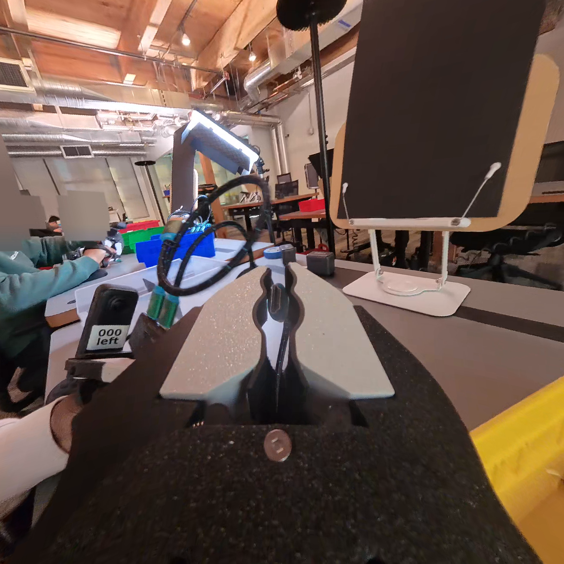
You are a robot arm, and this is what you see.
Between the surface at (6, 345) and the surface at (201, 259), the distance is 28 inches.
The depth at the surface at (344, 244) is 144 inches.
In camera coordinates, the surface at (232, 82) has a depth of 181 inches.
Of the surface at (82, 391) and the surface at (201, 259), the one sitting further away is the surface at (201, 259).
From the viewpoint of this photo, the surface at (6, 345) is 30 inches away.
